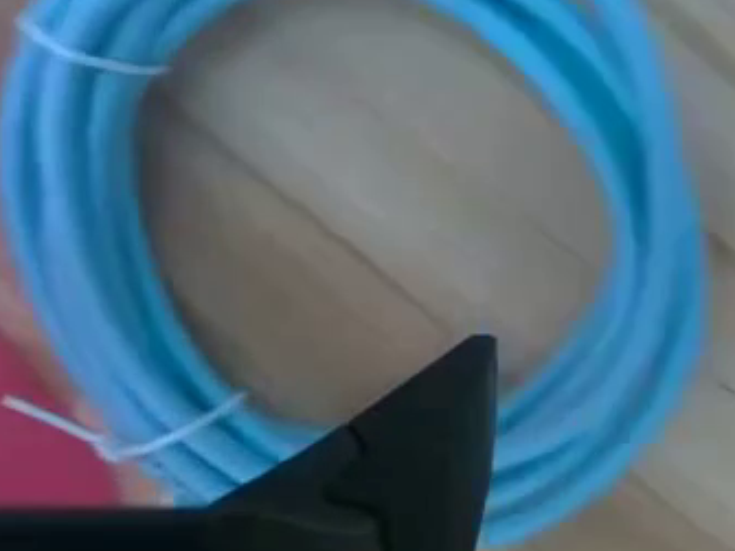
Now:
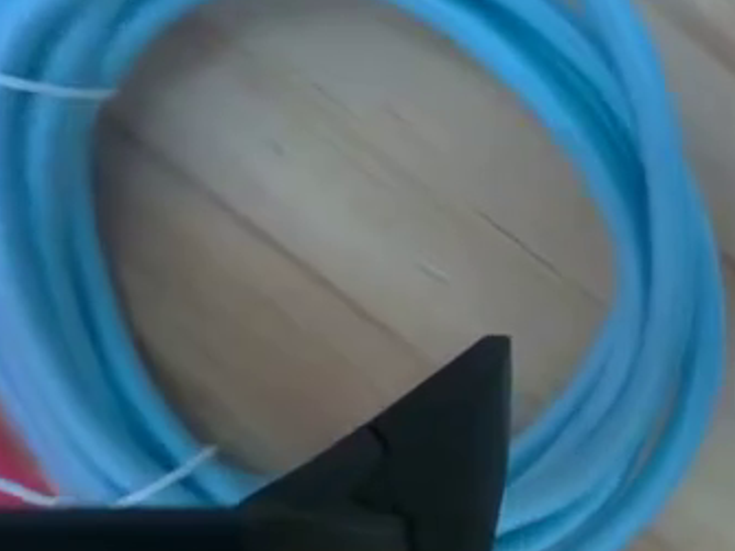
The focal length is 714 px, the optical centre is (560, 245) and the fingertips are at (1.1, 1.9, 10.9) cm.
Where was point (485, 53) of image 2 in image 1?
[503, 46]
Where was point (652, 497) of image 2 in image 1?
[637, 437]
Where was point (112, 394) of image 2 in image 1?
[152, 339]
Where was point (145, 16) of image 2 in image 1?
[198, 5]
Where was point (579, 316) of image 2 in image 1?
[577, 279]
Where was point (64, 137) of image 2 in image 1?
[120, 105]
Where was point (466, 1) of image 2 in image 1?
out of view
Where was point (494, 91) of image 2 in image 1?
[509, 80]
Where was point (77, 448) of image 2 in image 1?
[128, 386]
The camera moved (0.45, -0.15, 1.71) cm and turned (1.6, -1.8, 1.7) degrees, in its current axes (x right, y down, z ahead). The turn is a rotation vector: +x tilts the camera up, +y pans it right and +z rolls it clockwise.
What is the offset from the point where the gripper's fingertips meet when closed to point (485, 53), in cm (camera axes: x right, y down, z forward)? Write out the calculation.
In image 1: (503, 46)
Lens distortion: small
With the camera's turn undone = (503, 46) rotated by (-1.6, 1.8, -1.7) degrees = (520, 69)
Shift in x = 520 − 485 = 35 px
Pixels from centre = 520 − 560 = -40 px
Depth = (focal length × move right − pixels from centre × move ahead) / shift = (714 × 0.45 − (-40) × 1.71) / 35 = (321.3 − (-68.4)) / 35 = 389.7 / 35 = 11.1 cm
Right of the camera = (x − centre x) × depth / focal length = (485 − 560) × 11.1 / 714 = -1.2 cm
Down from the camera = (y − centre y) × depth / focal length = (53 − 245) × 11.1 / 714 = -3.0 cm
From the fingertips = (right, down, depth) − fingertips = (-1.2, -3.0, 11.1) − (1.1, 1.9, 10.9) = (-2.3, -4.9, 0.2) cm
Is that point where the fingertips would close? no
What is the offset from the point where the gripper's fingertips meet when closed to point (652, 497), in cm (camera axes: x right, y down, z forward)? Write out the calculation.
In image 1: (637, 437)
Lens distortion: small
With the camera's turn undone = (637, 437) rotated by (-1.6, 1.8, -1.7) degrees = (667, 457)
Shift in y = 457 − 497 = -40 px
Pixels from centre = 457 − 245 = 212 px
Depth = (focal length × move down − pixels from centre × move ahead) / shift = (714 × (-0.15) − 212 × 1.71) / (-40) = (-107.1 − 362.52) / (-40) = -469.62 / (-40) = 11.7 cm
Right of the camera = (x − centre x) × depth / focal length = (652 − 560) × 11.7 / 714 = 1.5 cm
Down from the camera = (y − centre y) × depth / focal length = (497 − 245) × 11.7 / 714 = 4.1 cm
From the fingertips = (right, down, depth) − fingertips = (1.5, 4.1, 11.7) − (1.1, 1.9, 10.9) = (0.4, 2.2, 0.8) cm
Is that point where the fingertips would close? no
